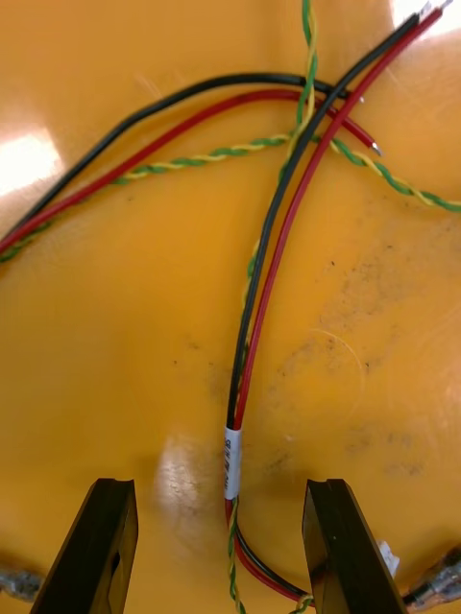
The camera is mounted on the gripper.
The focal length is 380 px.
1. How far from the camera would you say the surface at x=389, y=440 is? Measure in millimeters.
~104 mm
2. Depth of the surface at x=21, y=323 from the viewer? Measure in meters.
~0.096 m
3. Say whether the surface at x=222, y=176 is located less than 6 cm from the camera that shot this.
Nope
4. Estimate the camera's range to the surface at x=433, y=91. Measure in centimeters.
~7.8 cm
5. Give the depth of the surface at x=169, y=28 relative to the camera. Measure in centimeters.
~7.6 cm
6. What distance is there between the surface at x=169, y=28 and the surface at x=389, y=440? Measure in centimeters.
~11.3 cm
